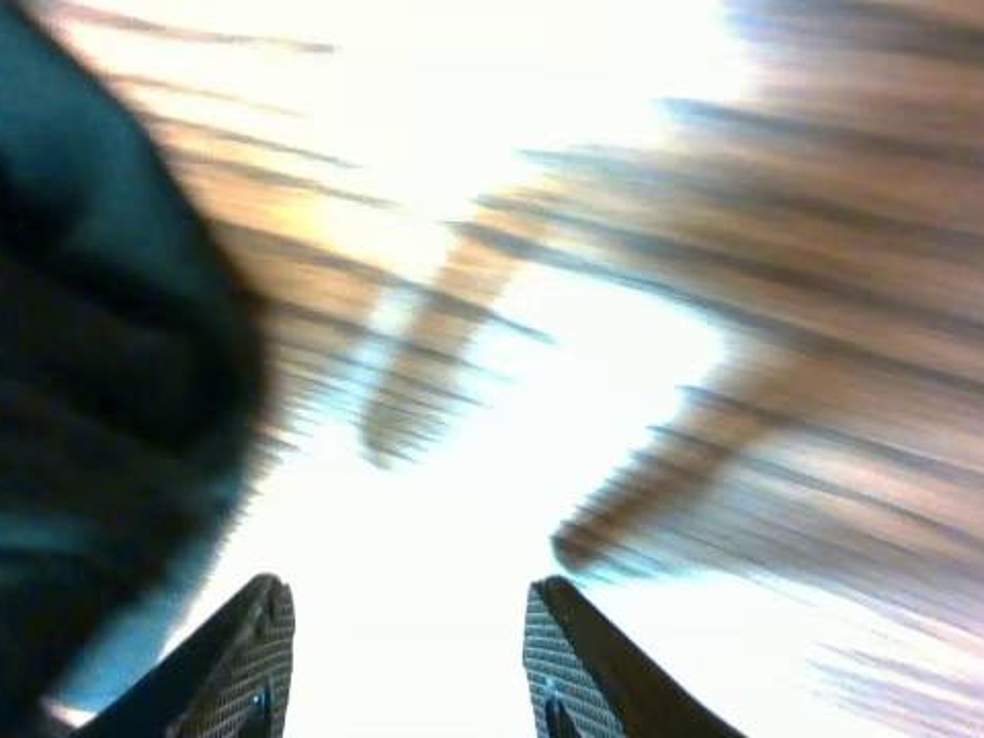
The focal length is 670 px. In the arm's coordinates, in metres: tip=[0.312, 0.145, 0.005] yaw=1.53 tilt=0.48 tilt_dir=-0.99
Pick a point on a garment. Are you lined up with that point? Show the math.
Garment: at (9, 339)
Spot straight below the gripper: (446, 523)
Offset right in the picture ≈ -0.067 m
Offset up in the picture ≈ 0.025 m
Picture right, in the arm's axes = (cos(yaw), sin(yaw)) = (cos(1.53), sin(1.53)) = (0.041, 0.999)
Picture up, in the arm's axes = (-sin(yaw), cos(yaw)) = (-0.999, 0.041)
Move = offset right × picture right + offset up × picture up = -0.067 × (0.041, 0.999) + 0.025 × (-0.999, 0.041) = (-0.028, -0.066) m
New position = tip + move = (0.312, 0.145) + (-0.028, -0.066) = (0.284, 0.079) m
Distance to move = √((-0.028)² + (-0.066)²) = 0.072 m
Lined up (within 0.02 m)? 0.072 ≥ 0.02, so no
